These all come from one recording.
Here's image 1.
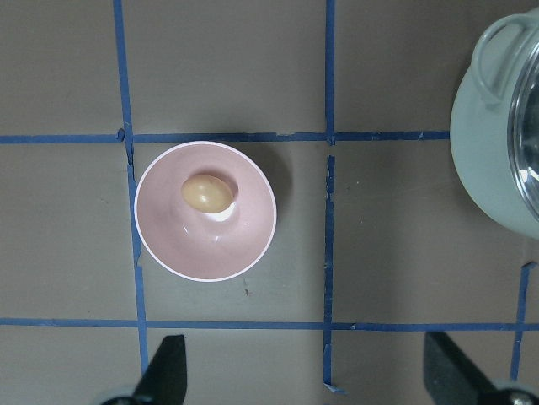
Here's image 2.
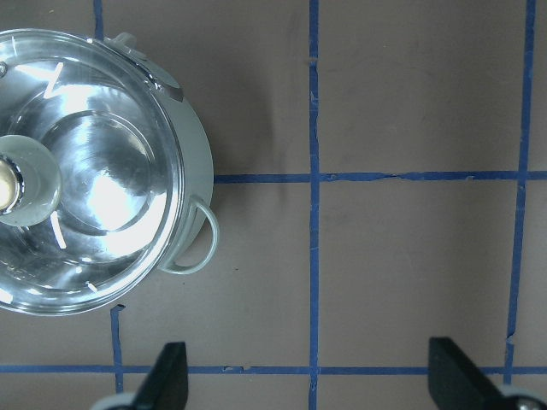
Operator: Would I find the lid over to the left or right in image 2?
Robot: Left.
